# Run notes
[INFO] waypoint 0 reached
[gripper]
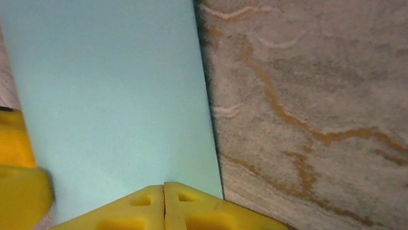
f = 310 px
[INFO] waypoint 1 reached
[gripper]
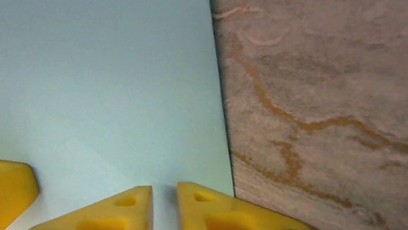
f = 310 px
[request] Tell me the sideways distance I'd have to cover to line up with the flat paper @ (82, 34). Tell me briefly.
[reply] Just about 1.0 inches left.
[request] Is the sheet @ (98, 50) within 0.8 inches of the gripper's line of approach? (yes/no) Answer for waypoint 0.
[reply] No.
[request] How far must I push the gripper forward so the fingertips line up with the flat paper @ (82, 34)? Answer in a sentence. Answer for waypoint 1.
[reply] I'd say 0.8 inches.
